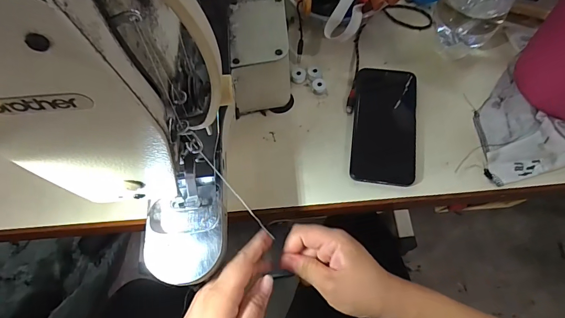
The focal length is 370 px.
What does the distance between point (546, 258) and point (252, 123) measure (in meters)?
1.110

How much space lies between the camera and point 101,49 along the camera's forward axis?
0.448ft

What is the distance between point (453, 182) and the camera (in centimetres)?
45.2

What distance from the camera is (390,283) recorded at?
358 mm

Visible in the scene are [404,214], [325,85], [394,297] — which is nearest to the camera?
[394,297]

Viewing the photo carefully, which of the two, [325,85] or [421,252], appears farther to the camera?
[421,252]

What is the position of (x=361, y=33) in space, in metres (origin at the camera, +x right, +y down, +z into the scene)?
(0.118, -0.187, 0.555)

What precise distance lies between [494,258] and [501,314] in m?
0.154

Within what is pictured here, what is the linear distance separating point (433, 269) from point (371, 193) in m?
0.785

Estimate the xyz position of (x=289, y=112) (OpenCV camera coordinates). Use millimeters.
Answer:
(9, -63, 507)

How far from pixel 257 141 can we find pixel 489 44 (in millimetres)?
364

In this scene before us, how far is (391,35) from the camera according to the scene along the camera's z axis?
1.797 ft

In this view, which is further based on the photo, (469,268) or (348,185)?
(469,268)

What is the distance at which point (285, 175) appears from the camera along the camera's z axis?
1.527 feet

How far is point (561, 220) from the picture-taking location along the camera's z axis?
115.1cm

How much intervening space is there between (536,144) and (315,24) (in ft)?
1.090

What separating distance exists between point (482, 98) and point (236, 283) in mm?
402

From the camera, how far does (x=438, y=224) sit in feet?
3.764

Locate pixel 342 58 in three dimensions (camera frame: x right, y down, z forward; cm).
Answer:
(8.6, -14.6, 53.8)

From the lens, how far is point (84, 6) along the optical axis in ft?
0.422

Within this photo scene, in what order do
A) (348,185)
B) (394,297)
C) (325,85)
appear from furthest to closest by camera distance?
(325,85), (348,185), (394,297)

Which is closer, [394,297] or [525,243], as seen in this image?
[394,297]

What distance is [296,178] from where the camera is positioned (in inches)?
18.27
